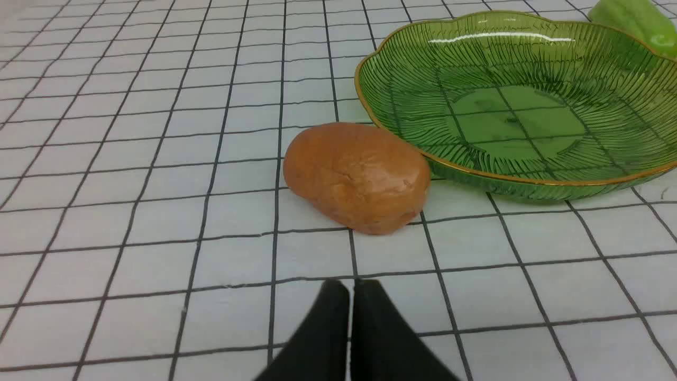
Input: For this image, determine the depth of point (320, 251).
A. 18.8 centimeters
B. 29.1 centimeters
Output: B.
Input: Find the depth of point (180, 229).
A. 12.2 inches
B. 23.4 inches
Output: A.
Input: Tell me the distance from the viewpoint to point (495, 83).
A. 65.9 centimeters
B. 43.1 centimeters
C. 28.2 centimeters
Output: B.
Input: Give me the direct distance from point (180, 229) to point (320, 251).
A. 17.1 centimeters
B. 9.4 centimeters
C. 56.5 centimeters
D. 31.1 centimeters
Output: B.
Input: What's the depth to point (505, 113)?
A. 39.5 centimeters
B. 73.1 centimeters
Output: A.
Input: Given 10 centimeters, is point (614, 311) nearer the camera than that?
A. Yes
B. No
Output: B.
